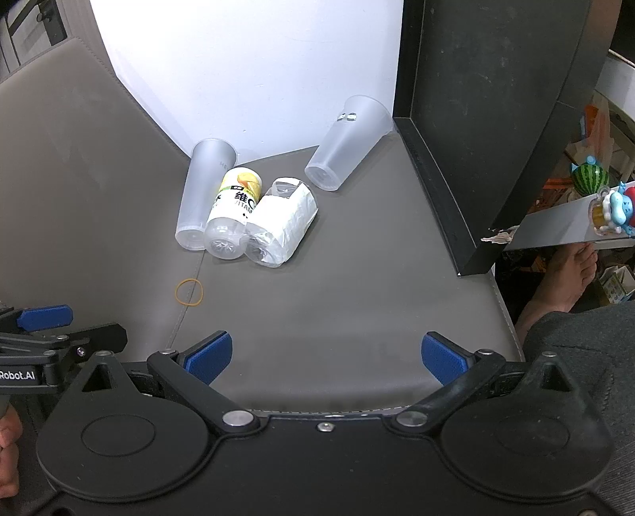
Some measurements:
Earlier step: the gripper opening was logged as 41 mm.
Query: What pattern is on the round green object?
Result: Dark and light green stripes
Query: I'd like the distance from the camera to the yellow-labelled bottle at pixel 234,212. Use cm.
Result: Somewhere near 33.4 centimetres.
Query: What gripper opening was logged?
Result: 41 mm
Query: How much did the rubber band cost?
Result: Can't tell from the photo
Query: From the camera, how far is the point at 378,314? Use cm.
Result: Depth: 27.2 centimetres.
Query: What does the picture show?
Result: A gripper faces a grey surface holding two frosted plastic cups, two clear containers with labels or wrapping, and a rubber band, with a person's bare foot and small toys off to the right.
